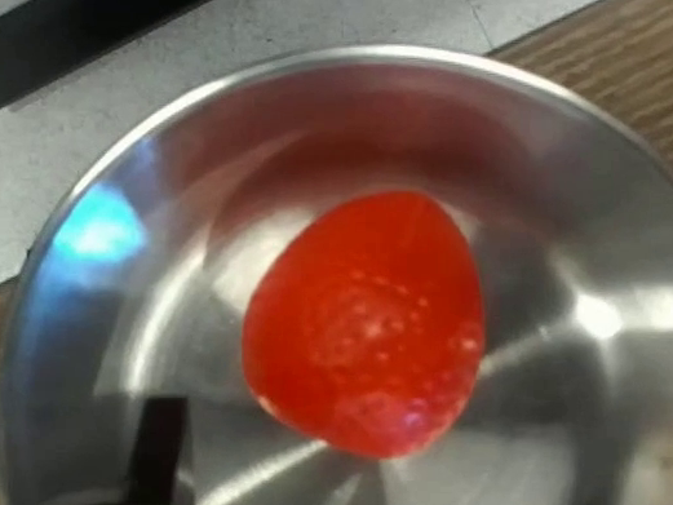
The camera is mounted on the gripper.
Prompt: From the camera's point of view, is point (495,324) more than 40 cm away? Yes or no?
Response: No.

Prompt: From the camera's point of view, is point (32,317) more than 20 cm away? Yes or no?
Response: No.

Prompt: From the camera's point of view, is point (45,362) more than 7.8 cm away? Yes or no?
Response: Yes.

